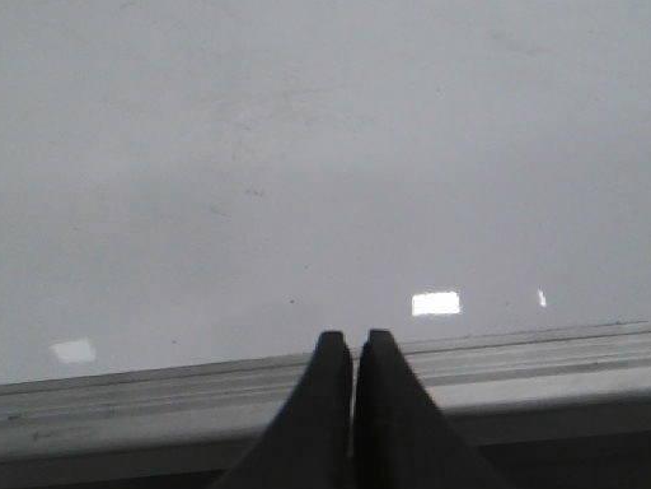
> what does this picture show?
it shows a smudged, shiny white panel, possibly a whiteboard, with a grey rail along the bottom and two dark gripper fingers in front.
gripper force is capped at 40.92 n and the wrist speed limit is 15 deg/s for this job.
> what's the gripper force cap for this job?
the gripper force is capped at 40.92 n.
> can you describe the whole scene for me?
a big, glossy pale surface with faint smudges and a few bright reflections fills most of the view. a grey rail or ledge runs along its bottom edge, with a dark area below it. two dark gripper fingers poke up from the bottom of the frame, close together.
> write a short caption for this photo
dark gripper fingers in front of a smudged white surface with a metallic-looking rail along its lower edge.
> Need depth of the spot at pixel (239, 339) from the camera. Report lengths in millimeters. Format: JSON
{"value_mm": 176}
